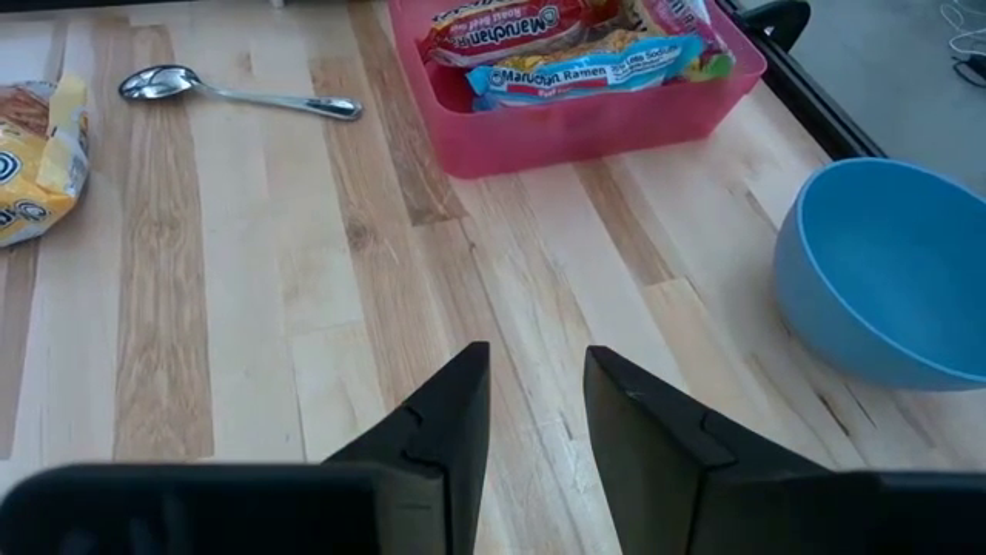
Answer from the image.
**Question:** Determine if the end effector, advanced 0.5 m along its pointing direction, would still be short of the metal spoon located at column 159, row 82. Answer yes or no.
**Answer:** No

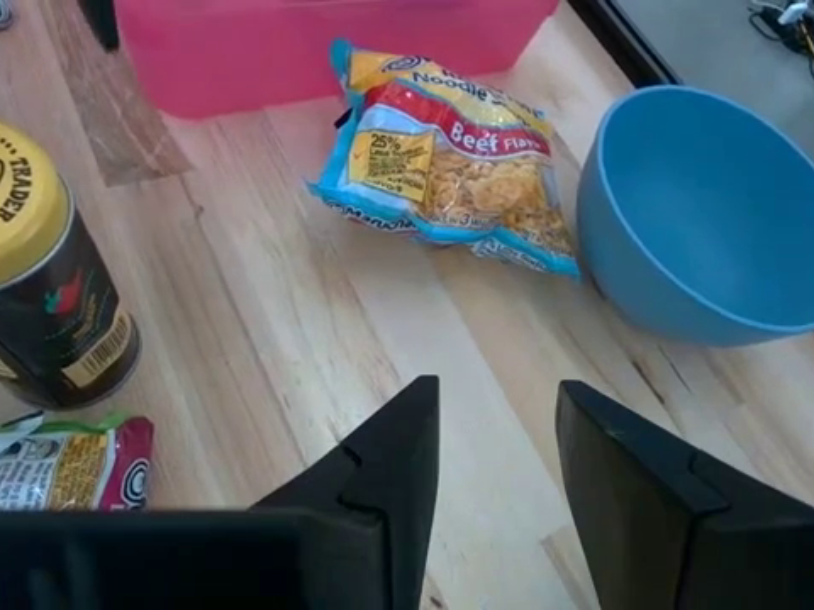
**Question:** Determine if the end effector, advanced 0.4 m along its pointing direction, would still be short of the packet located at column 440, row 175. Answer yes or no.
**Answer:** No

